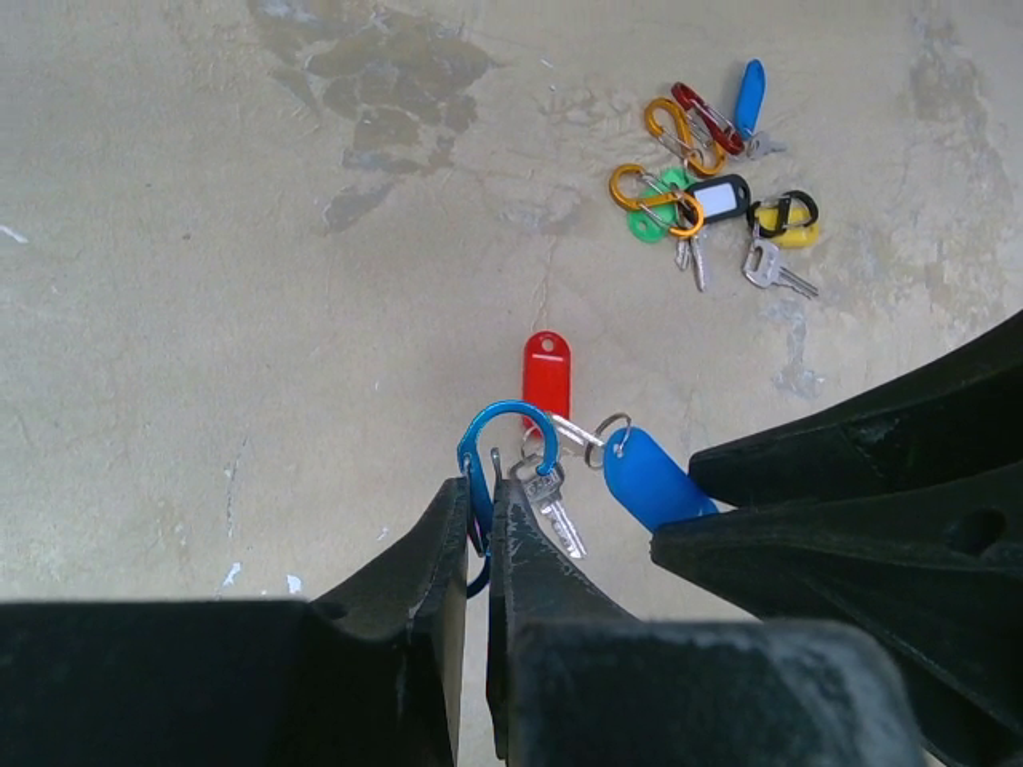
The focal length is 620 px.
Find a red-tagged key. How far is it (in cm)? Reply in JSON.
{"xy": [549, 355], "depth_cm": 28.0}
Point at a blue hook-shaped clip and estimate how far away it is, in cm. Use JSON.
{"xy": [481, 504], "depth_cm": 12.8}
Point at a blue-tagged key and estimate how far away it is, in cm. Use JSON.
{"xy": [648, 483], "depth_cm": 16.4}
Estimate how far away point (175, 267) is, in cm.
23.0
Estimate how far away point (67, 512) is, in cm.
20.9
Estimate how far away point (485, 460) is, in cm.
26.7
